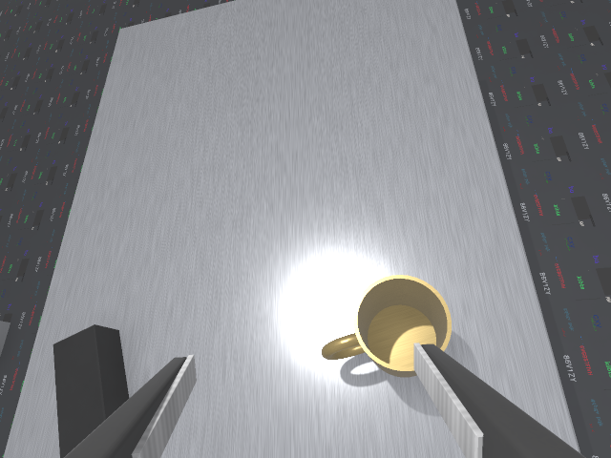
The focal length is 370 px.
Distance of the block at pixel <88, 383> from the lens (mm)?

Estimated at 388 mm.

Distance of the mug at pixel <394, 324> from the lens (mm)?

Estimated at 379 mm.

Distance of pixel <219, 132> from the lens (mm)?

Estimated at 546 mm.

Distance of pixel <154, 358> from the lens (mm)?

Estimated at 429 mm.

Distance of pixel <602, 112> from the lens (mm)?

Estimated at 1178 mm.

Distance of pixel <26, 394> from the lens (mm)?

Estimated at 448 mm.

